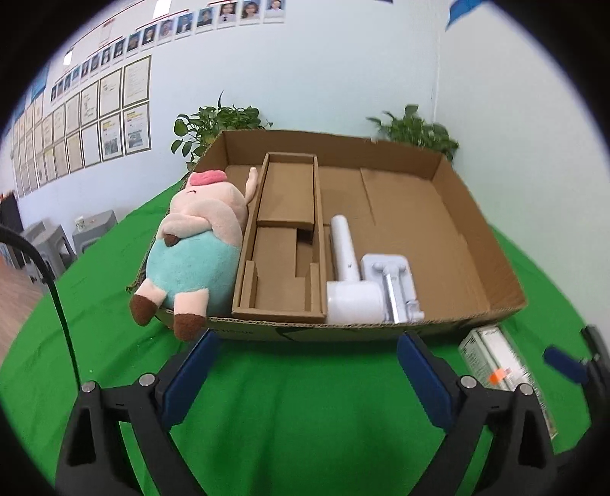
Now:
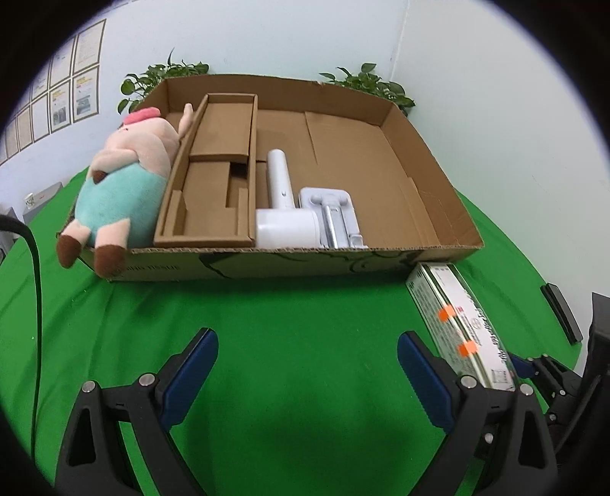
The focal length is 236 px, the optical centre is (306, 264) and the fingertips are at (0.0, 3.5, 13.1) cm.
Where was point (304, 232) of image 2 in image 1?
[369, 305]
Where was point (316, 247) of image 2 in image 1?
[380, 322]
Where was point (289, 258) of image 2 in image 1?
[356, 331]
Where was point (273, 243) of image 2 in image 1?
[343, 316]
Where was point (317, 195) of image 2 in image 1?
[378, 264]
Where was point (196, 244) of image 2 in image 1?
[273, 318]
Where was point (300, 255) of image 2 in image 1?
[366, 329]
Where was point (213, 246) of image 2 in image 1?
[289, 321]
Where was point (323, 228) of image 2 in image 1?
[384, 297]
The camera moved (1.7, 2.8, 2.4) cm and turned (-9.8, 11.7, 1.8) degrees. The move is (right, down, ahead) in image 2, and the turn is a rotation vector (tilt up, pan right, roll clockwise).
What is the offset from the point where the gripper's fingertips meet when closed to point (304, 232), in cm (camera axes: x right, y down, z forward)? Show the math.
Same point in image 1: (369, 305)
Lens distortion: too large to triangulate
Depth by eye ≈ 20.1 cm
Right of the camera = (x - centre x) * depth / focal length = (304 - 306) * 20.1 / 236 = -0.2 cm
Down from the camera = (y - centre y) * depth / focal length = (232 - 264) * 20.1 / 236 = -2.7 cm
From the fingertips = (right, down, depth) - fingertips = (-0.2, -2.7, 20.1) - (0.0, 3.5, 13.1) = (-0.2, -6.2, 7.0) cm
If I closed now, would that point be between the fingertips? no
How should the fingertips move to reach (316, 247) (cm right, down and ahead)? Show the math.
Same point in image 1: (380, 322)
Lens distortion: too large to triangulate
Depth by eye ≈ 20.2 cm
Right of the camera = (x - centre x) * depth / focal length = (316 - 306) * 20.2 / 236 = 0.9 cm
Down from the camera = (y - centre y) * depth / focal length = (247 - 264) * 20.2 / 236 = -1.5 cm
From the fingertips = (right, down, depth) - fingertips = (0.9, -1.5, 20.2) - (0.0, 3.5, 13.1) = (0.9, -5.0, 7.1) cm
If I closed now, would that point be between the fingertips? no
